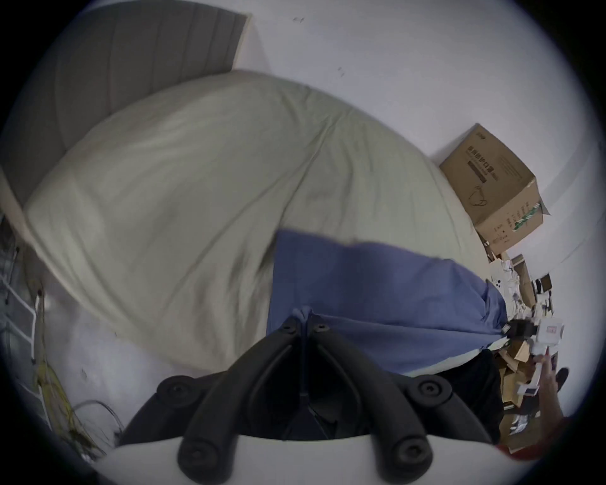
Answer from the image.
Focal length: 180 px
Operator: At what distance from the camera does pixel x=251, y=313 appear in inches? Leave out the unit.
Robot: 5.5
Operator: At what distance from the camera does pixel x=327, y=279 appear in inches? Leave out the unit.
Robot: 7.3
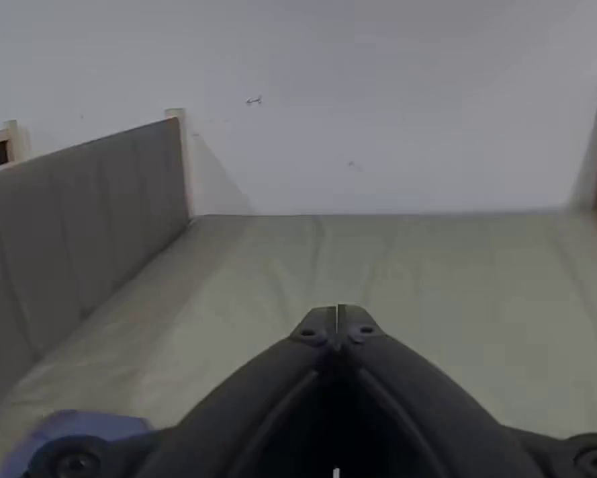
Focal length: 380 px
Operator: At what distance from the camera does pixel x=39, y=402 appear in inches? Leave out the unit.
Robot: 21.2
Operator: At what distance from the camera does pixel x=223, y=1 appear in inches? Leave out the unit.
Robot: 42.2
